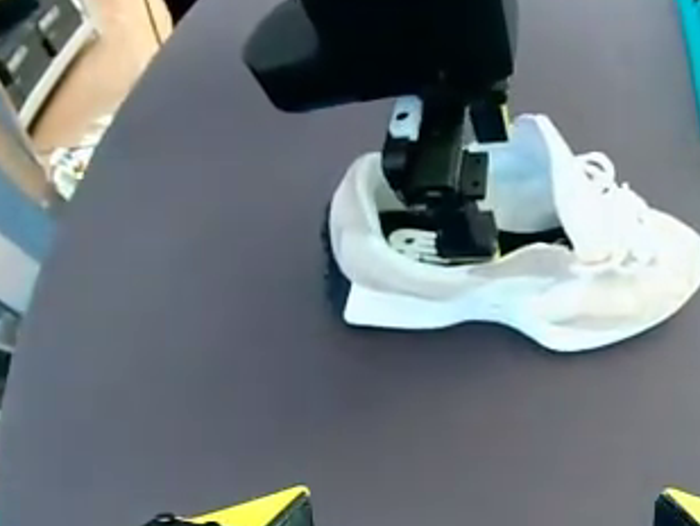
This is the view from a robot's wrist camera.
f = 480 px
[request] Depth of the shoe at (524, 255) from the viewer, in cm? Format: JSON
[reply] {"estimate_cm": 26.0}
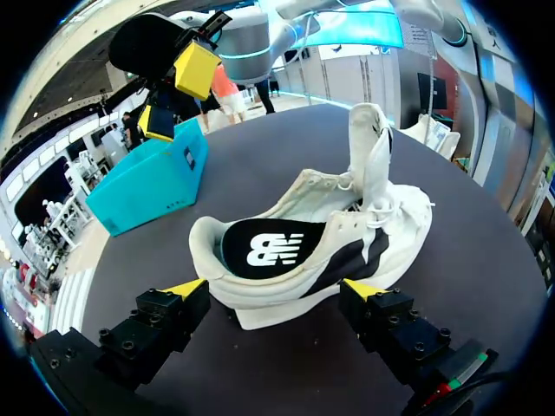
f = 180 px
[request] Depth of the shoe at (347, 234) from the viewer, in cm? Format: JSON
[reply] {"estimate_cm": 12.4}
